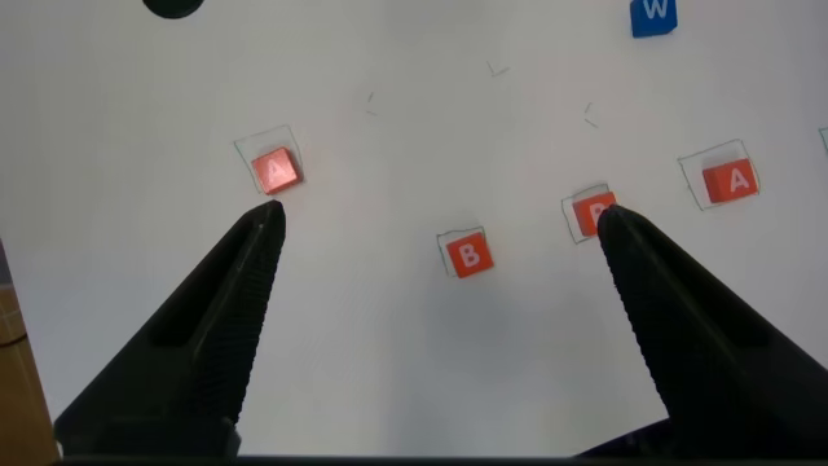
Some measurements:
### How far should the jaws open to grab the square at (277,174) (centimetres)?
It's about 3.2 centimeters across.

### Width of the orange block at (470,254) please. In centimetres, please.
I'd put it at 3.1 centimeters.

